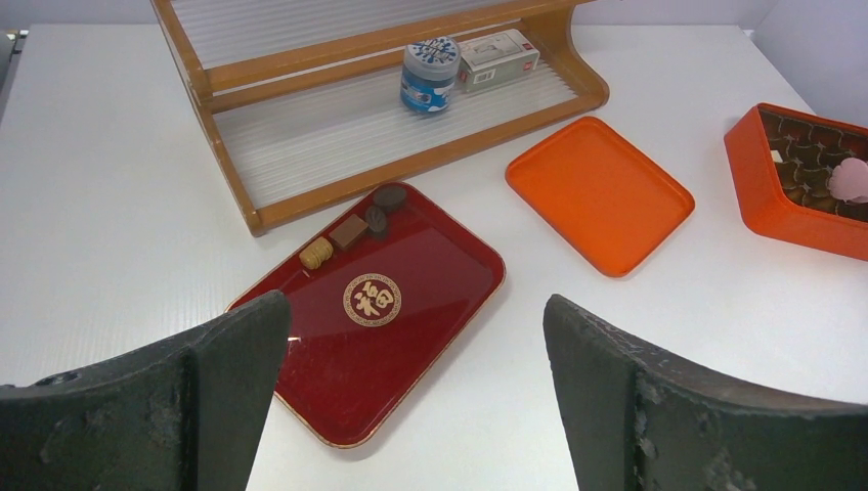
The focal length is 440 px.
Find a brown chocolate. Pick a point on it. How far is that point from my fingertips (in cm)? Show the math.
Where the fingertips would meet: at (414, 300), depth ≈ 14.9 cm
Brown chocolate: at (351, 229), depth ≈ 44.9 cm
Ahead = object depth - fingertip depth = 44.9 - 14.9 = 30.0 cm
Right of the fingertips ≈ -7.6 cm
Down from the fingertips ≈ -3.6 cm
Distance = √(ahead² + right² + down²) = √(30.0² + (-7.6)² + (-3.6)²) = 31.2 cm
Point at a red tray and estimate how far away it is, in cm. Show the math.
Pixel: (353, 367)
Opposite edges: (278, 397), (439, 209)
Size in pixels = √((439 - 278)² + (397 - 209)²) = 248 px
Actual size ≈ 24.2 cm
Depth = focal length · actual size / size in pixels = 440 · 24.2 / 248 = 42.9 cm
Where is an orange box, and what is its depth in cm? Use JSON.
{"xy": [790, 212], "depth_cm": 50.7}
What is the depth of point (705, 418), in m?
0.06
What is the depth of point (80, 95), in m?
0.50
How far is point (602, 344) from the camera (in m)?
0.10
